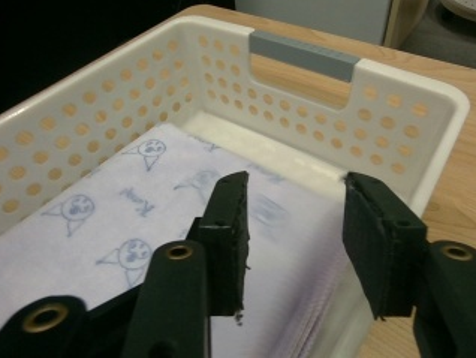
Prompt: width of the grey grip strip? (in m)
Response: ~0.016 metres

Prompt: How far is the cloth from where the picture was taken? (in m)
Response: ~0.192 metres

